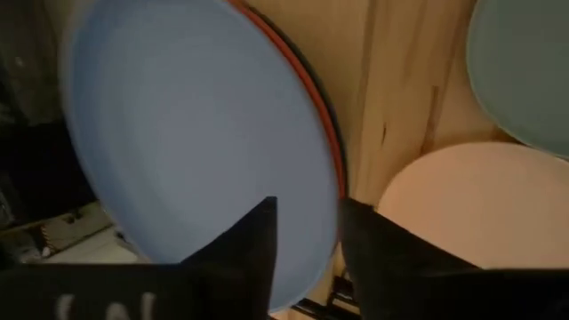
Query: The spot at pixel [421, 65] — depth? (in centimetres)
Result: 25.3
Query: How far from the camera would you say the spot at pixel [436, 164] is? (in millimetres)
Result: 274
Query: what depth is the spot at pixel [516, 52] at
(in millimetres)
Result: 219
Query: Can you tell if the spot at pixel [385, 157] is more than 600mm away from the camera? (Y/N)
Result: N
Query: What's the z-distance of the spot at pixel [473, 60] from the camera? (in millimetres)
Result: 231
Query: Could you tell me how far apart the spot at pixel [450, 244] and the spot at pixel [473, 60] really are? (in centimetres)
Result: 17.9
